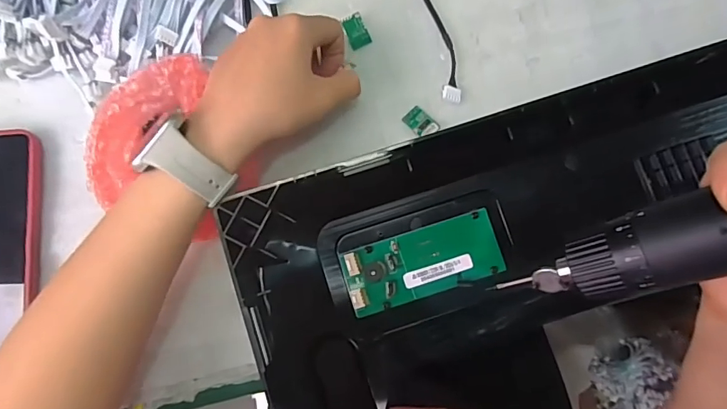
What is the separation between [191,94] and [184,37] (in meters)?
0.069

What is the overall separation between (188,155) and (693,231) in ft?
0.774

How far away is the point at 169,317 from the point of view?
1.107 ft

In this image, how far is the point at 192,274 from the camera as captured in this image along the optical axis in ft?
1.142

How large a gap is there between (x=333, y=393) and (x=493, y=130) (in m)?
0.216

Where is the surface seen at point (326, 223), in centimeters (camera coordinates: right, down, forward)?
(-2.6, 1.4, 34.5)

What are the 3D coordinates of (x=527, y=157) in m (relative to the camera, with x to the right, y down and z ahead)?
(0.121, -0.034, 0.351)

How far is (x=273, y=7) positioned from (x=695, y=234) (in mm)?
323

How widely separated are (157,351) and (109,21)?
23.9cm

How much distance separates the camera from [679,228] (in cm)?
18.3

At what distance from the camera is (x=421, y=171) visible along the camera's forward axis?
0.352 m

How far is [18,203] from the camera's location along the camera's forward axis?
0.340 m

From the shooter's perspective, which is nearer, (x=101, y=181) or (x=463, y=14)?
(x=101, y=181)

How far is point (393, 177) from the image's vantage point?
1.155 ft

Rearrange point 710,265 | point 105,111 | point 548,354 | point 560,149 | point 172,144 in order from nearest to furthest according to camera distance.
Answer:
point 710,265
point 172,144
point 105,111
point 560,149
point 548,354

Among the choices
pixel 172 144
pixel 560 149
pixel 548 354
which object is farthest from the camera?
pixel 548 354

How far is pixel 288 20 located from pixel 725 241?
0.825 feet

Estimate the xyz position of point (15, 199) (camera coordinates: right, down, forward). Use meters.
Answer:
(-0.247, -0.004, 0.340)

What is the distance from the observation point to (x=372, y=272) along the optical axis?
0.332 m

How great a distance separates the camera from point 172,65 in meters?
0.314

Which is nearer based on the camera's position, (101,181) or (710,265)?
(710,265)

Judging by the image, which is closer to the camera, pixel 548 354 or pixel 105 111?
pixel 105 111

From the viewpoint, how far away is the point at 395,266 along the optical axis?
33.5 cm
